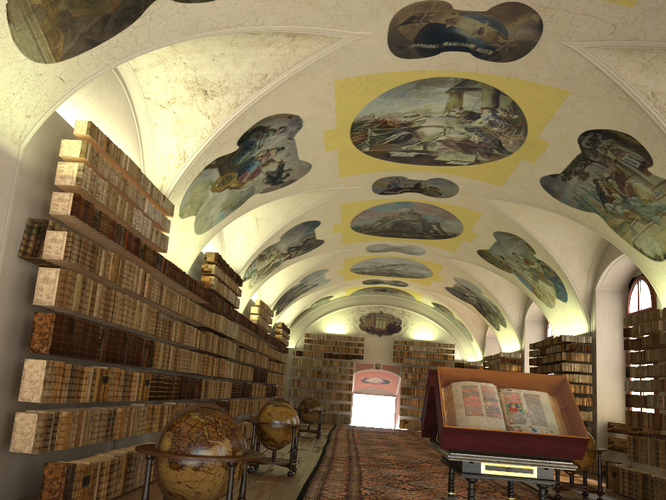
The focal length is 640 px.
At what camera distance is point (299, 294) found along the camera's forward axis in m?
30.5

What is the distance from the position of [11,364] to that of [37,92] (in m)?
3.29

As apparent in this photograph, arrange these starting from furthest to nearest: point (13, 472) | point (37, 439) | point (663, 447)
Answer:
point (663, 447) > point (13, 472) > point (37, 439)

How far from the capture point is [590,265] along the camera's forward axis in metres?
19.0

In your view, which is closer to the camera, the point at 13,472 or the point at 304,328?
the point at 13,472

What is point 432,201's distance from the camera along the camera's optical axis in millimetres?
19217

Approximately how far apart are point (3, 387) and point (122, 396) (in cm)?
240

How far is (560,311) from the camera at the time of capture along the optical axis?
21181 millimetres

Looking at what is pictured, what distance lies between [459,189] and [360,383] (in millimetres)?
22384

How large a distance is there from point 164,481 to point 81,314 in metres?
3.28

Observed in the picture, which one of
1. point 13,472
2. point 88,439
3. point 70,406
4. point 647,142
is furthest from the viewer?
point 647,142

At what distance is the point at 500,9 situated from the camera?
9746 mm

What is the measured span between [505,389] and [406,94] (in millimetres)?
7879

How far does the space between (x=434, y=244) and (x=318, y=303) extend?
13.5 meters

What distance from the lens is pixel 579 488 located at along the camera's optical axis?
12098mm

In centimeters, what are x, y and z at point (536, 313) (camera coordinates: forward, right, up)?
(2656, 843, -261)

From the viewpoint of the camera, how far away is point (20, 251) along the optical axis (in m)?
7.75

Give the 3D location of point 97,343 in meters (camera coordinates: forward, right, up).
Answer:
(8.70, -3.24, -1.28)

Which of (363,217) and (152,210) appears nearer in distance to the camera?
(152,210)

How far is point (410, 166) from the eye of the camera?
652 inches

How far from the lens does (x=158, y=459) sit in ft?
19.7

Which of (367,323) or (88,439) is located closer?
(88,439)

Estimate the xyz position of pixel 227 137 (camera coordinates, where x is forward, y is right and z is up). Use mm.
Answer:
(12083, -2005, 2120)
